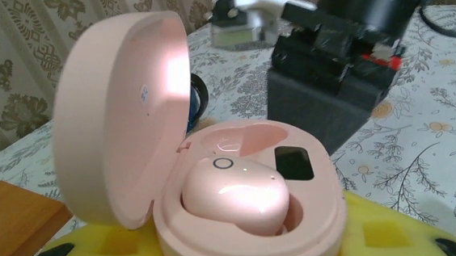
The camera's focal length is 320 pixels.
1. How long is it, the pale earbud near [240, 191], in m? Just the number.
0.020
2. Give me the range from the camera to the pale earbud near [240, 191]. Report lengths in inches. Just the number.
2.2
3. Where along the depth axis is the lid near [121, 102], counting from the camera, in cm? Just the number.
6.4
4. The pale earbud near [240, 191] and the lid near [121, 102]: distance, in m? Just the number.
0.030
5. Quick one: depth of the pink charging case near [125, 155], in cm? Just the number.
6.3
